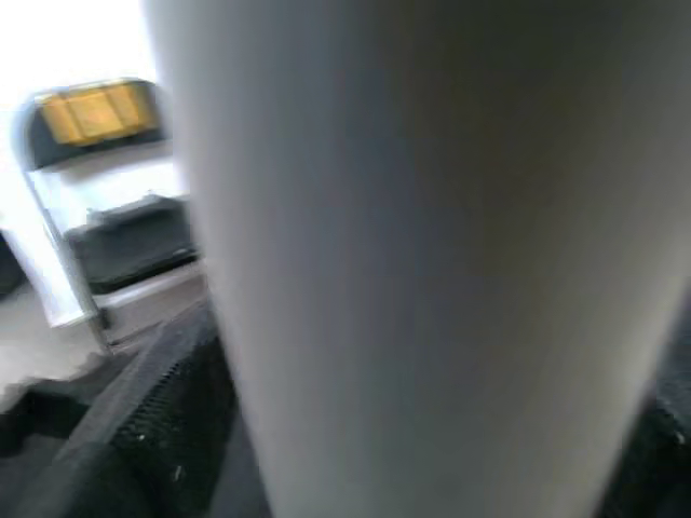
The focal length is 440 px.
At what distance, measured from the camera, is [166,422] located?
0.06 metres

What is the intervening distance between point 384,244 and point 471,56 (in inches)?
0.83

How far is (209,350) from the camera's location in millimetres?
70

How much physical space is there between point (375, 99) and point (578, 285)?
3.2 cm

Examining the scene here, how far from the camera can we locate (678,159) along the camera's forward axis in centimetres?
4.8

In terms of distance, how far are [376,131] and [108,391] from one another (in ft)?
0.18

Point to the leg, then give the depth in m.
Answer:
(433,260), 0.050 m

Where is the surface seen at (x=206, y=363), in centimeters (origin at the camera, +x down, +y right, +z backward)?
(1.7, -2.2, -7.0)

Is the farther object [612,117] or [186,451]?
[186,451]

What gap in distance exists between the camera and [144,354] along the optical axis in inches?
2.90

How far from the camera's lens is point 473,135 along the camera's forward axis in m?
0.04

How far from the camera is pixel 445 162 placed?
46 mm

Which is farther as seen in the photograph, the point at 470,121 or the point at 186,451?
the point at 186,451

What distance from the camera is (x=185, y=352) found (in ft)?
0.23

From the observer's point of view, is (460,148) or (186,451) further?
(186,451)

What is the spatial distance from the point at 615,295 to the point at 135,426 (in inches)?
2.57

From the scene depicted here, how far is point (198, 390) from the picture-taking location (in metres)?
0.07

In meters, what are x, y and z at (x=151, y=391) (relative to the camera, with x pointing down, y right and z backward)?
(0.020, -0.028, -0.064)
